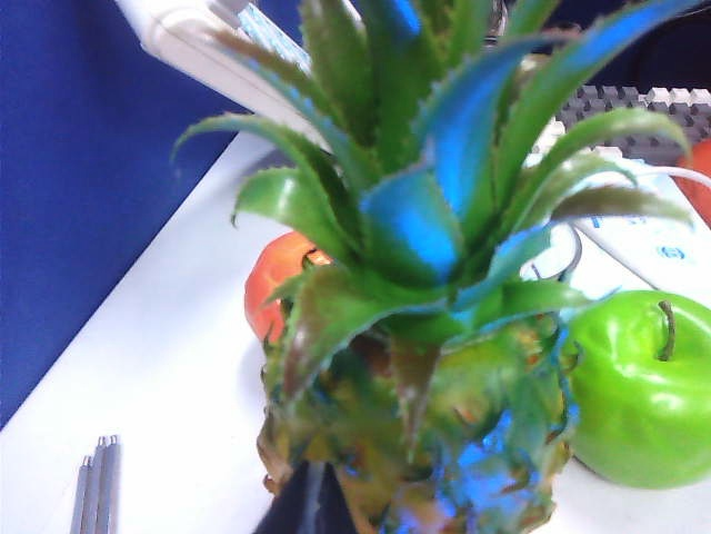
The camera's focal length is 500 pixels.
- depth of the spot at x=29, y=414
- 244 mm
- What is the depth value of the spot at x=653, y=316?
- 210 mm
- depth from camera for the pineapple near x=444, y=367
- 113 mm
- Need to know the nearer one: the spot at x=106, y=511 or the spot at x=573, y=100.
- The spot at x=106, y=511
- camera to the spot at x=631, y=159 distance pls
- 405 mm
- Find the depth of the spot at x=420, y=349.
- 106 mm
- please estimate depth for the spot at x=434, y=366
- 103 mm
